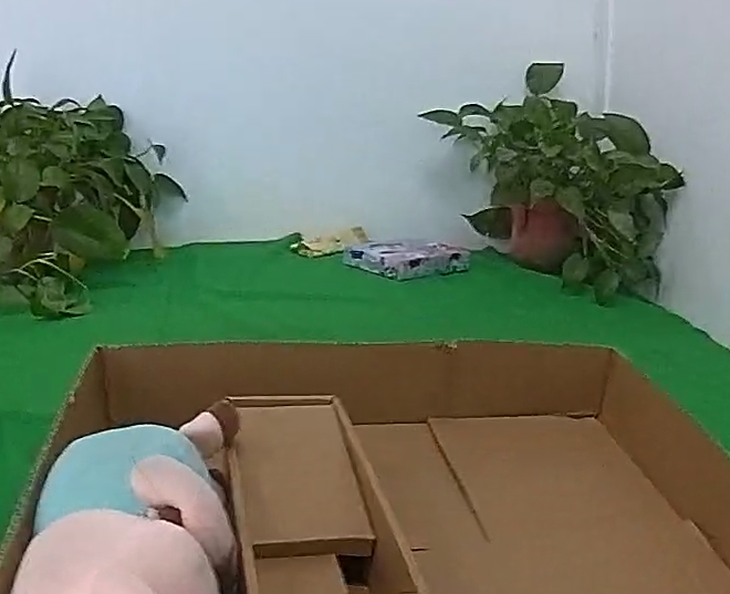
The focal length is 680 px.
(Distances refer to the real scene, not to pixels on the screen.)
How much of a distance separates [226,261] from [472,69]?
1.945 feet

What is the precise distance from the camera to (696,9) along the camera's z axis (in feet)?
3.278

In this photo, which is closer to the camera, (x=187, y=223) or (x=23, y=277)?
(x=23, y=277)

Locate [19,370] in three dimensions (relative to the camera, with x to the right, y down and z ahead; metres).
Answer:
(-0.360, 0.063, 0.648)

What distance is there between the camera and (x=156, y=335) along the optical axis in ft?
2.506

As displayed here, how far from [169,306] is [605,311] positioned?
2.143ft

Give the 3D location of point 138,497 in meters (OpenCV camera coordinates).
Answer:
(-0.098, 0.085, 0.275)

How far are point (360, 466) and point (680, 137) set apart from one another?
38.26 inches

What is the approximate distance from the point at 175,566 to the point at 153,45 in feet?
3.520

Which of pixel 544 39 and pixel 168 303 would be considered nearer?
pixel 168 303

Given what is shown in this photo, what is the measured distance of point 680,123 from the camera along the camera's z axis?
107.6cm

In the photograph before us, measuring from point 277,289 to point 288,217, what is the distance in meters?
0.316

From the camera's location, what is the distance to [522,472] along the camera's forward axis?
1.637ft

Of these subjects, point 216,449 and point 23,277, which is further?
point 23,277

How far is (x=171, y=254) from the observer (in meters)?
1.148

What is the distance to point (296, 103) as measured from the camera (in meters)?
1.193

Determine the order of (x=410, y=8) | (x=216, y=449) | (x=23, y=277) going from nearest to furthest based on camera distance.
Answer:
(x=216, y=449), (x=23, y=277), (x=410, y=8)

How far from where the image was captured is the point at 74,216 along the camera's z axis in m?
0.909

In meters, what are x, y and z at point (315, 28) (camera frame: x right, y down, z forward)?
(-0.071, -0.491, 1.164)

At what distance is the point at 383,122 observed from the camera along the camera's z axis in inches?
48.64

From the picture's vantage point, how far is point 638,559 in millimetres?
403

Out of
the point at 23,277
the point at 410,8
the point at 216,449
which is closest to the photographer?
the point at 216,449

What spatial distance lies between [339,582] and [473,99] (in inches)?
43.54
